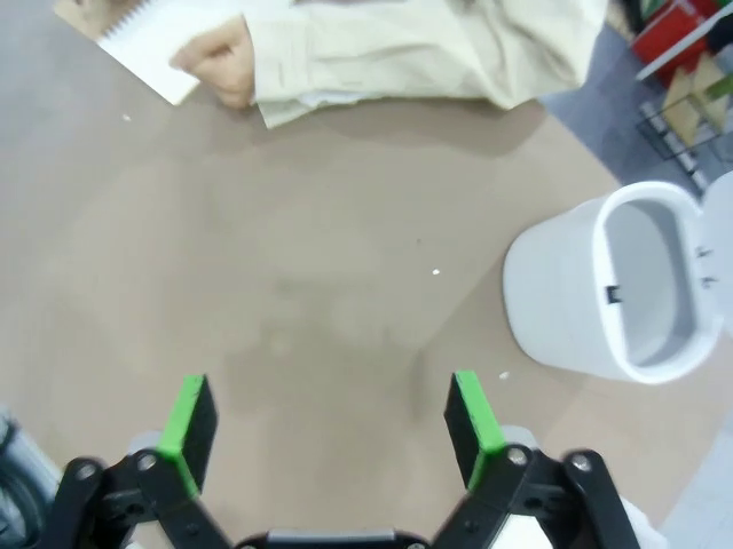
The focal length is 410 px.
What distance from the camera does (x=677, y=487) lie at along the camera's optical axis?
0.36 meters

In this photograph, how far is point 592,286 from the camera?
221 millimetres

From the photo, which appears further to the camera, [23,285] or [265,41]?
[23,285]

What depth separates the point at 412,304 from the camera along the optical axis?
13.36 inches

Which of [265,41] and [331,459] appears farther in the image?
[331,459]

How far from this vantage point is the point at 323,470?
0.32 metres

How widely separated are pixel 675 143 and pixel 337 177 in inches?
71.56

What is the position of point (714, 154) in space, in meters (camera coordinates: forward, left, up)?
(1.481, -1.742, 0.653)

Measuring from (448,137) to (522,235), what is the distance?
109 mm

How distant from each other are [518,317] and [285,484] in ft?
0.79

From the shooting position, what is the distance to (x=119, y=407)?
30.6 centimetres

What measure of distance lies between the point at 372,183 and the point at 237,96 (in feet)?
0.44

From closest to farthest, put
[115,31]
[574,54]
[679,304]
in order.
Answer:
1. [679,304]
2. [574,54]
3. [115,31]

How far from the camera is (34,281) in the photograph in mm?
302

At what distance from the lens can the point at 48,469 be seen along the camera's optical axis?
0.41 m

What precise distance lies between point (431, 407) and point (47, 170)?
0.42 m

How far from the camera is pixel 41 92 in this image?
1.019 feet

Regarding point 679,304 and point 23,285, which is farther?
point 23,285

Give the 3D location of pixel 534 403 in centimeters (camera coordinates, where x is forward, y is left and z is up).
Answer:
(34.6, -15.2, -10.7)

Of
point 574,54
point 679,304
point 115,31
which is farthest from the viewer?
point 115,31

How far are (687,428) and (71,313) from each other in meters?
0.67

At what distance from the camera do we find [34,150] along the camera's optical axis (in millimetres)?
308

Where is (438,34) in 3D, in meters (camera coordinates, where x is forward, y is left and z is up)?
(0.285, -0.056, 0.198)
